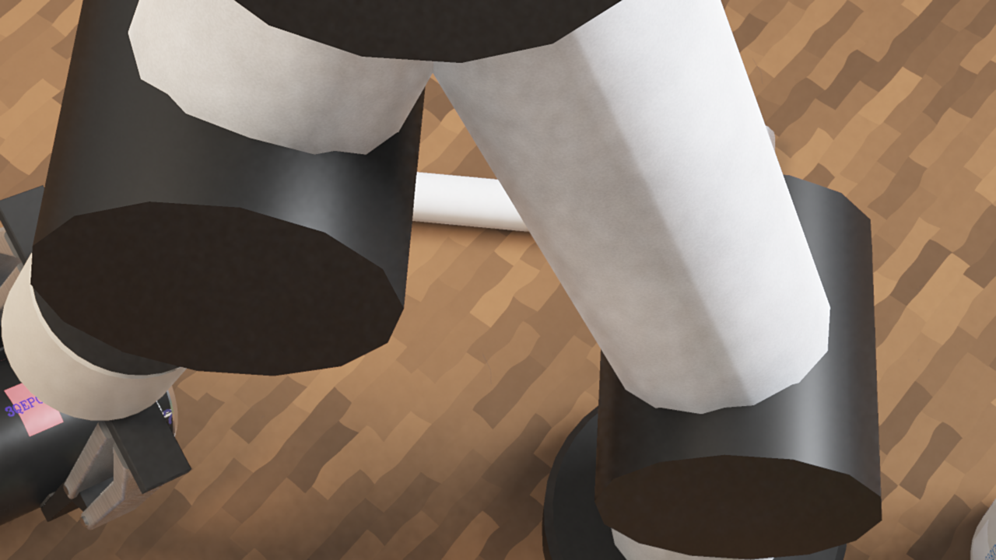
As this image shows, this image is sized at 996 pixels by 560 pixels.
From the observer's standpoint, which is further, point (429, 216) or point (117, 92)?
point (429, 216)

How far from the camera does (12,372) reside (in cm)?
80.3

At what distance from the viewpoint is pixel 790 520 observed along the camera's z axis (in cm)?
69.8

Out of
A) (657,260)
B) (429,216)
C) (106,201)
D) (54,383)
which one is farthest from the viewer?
(429,216)

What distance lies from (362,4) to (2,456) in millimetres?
419

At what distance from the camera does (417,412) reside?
2.997 feet

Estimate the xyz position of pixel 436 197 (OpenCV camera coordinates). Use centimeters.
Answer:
(-3.1, -4.2, 94.3)

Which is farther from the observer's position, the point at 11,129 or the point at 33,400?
the point at 11,129

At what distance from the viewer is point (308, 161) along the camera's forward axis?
501 mm

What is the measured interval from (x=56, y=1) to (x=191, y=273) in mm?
551

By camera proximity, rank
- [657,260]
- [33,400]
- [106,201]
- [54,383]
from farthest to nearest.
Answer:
[33,400]
[54,383]
[657,260]
[106,201]

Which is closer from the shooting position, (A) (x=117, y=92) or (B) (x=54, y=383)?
(A) (x=117, y=92)

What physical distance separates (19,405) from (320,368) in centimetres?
26.7

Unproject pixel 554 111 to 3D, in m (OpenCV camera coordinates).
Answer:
(0.015, -0.045, 0.493)

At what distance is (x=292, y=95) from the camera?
48.0 cm

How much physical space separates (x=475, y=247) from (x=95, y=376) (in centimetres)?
33.1

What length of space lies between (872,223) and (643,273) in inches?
16.73

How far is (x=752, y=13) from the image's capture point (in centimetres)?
102.8

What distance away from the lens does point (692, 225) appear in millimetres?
555

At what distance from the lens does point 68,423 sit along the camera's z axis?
79.9 cm

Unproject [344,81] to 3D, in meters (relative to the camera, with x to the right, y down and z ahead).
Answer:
(-0.039, -0.051, 0.476)

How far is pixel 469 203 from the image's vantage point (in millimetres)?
942

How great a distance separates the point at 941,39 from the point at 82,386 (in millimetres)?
555
